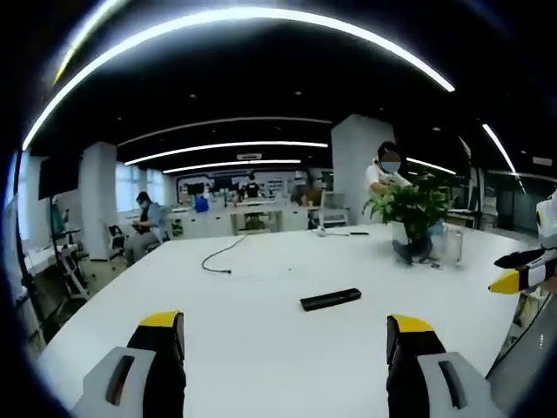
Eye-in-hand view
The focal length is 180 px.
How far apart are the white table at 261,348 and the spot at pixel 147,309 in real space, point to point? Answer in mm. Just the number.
312

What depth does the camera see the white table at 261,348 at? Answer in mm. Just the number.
263

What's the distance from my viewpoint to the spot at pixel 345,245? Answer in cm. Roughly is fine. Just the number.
84

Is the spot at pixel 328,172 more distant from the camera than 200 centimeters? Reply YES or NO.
YES

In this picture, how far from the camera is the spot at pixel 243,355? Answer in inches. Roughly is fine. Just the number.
10

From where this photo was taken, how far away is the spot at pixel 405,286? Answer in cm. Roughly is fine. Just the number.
41

